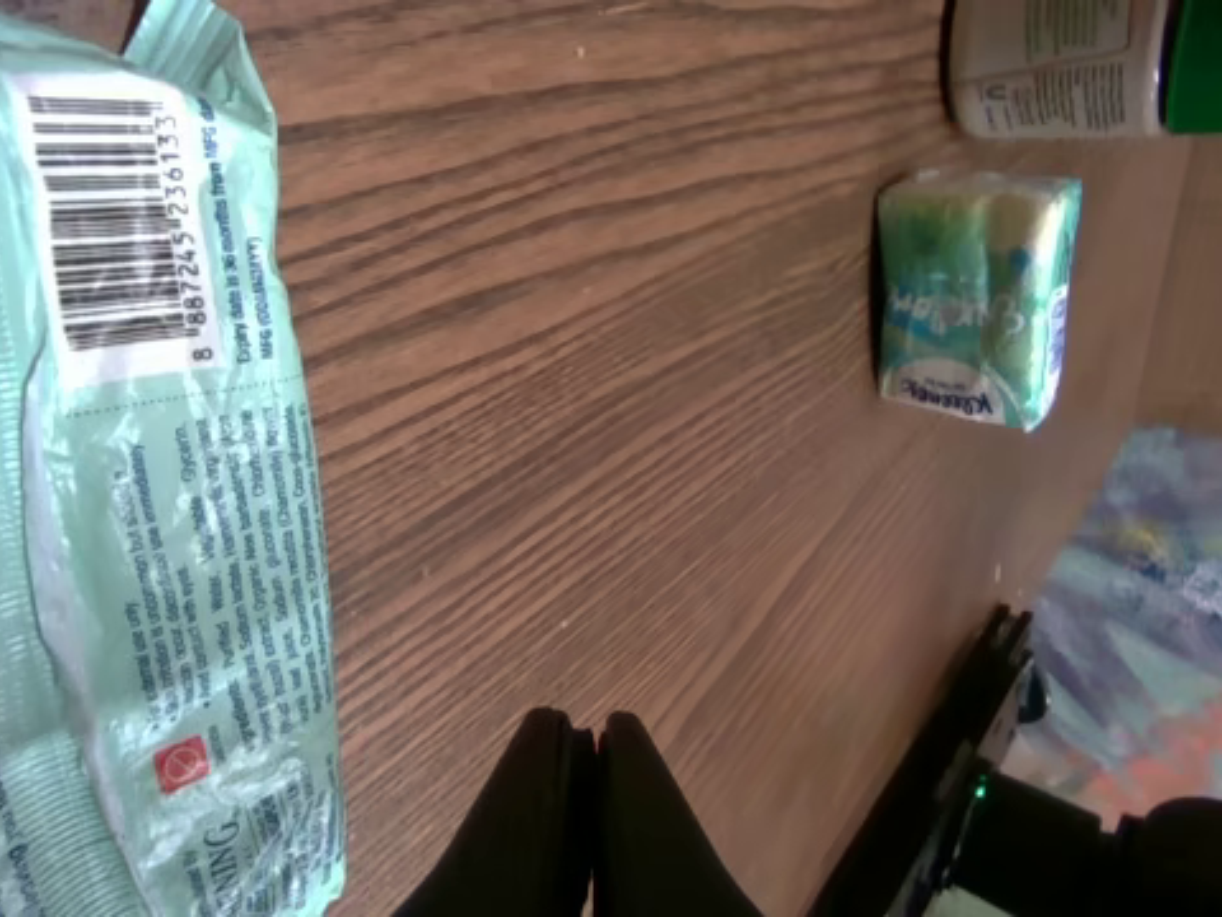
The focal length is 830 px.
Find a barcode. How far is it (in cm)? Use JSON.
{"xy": [110, 154], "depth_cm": 7.9}
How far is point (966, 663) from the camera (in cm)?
48.5
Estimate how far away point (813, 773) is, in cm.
33.2
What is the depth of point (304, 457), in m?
0.104
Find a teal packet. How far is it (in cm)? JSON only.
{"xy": [976, 230], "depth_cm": 23.5}
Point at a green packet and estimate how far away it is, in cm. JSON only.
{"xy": [49, 750], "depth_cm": 8.1}
